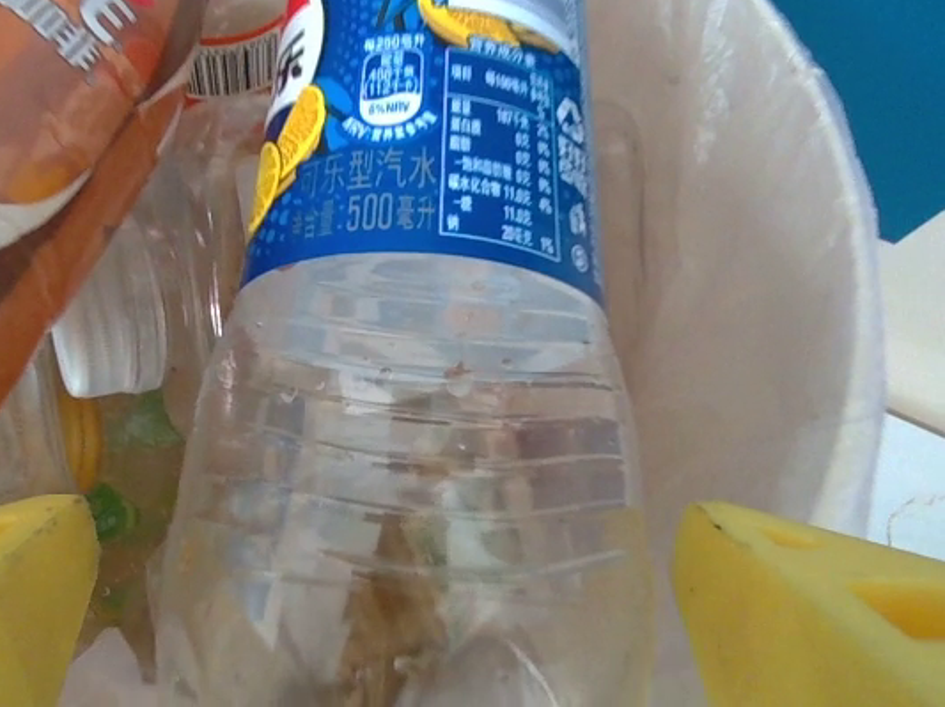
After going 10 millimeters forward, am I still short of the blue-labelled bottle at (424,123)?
Yep.
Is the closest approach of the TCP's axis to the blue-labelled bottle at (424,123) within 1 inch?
Nope.
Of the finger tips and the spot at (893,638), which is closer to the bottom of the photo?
The spot at (893,638).
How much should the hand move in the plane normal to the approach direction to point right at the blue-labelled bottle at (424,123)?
6 millimeters to the right, 48 millimeters up.
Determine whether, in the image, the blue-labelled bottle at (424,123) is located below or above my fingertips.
Above.
